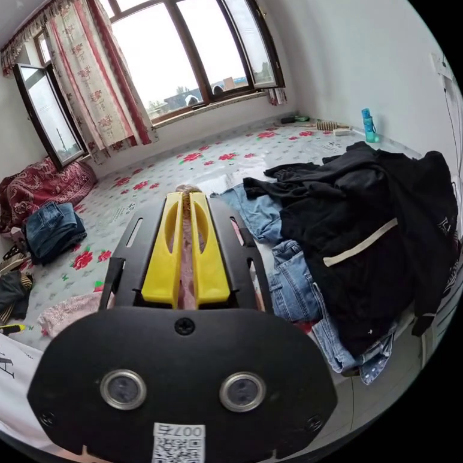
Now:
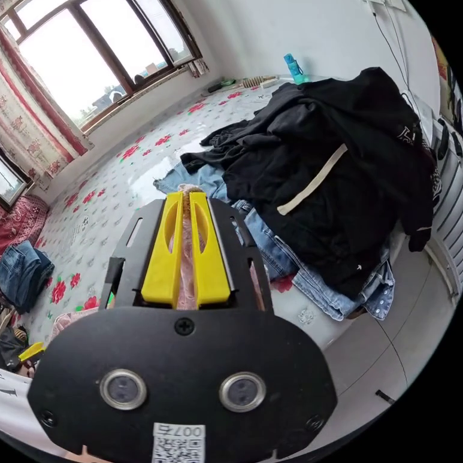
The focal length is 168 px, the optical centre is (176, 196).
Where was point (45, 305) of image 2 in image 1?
[64, 267]
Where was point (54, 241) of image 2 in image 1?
[93, 212]
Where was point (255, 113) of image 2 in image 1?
[324, 160]
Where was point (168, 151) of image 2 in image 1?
[229, 169]
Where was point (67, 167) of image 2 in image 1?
[128, 150]
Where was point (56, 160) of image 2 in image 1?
[120, 140]
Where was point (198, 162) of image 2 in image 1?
[259, 190]
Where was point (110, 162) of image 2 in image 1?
[169, 160]
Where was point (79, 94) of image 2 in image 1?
[155, 88]
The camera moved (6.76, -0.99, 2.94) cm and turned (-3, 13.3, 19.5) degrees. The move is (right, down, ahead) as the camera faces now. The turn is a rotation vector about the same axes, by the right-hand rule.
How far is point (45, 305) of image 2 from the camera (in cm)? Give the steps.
In image 1: (64, 267)
Lens distortion: too large to triangulate
Estimated depth ≈ 58.7 cm
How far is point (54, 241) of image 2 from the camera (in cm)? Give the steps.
In image 1: (93, 212)
Lens distortion: too large to triangulate
Estimated depth ≈ 101.4 cm
